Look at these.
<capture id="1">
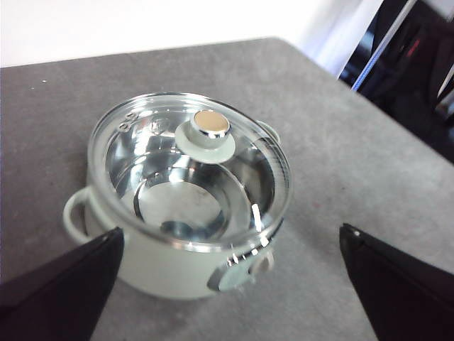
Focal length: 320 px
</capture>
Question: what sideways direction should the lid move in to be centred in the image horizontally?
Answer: right

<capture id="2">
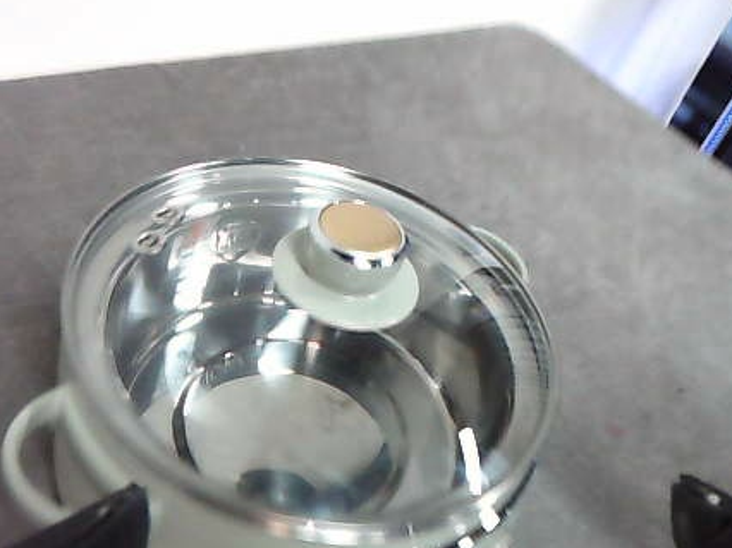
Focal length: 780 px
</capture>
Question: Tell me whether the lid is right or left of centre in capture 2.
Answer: left

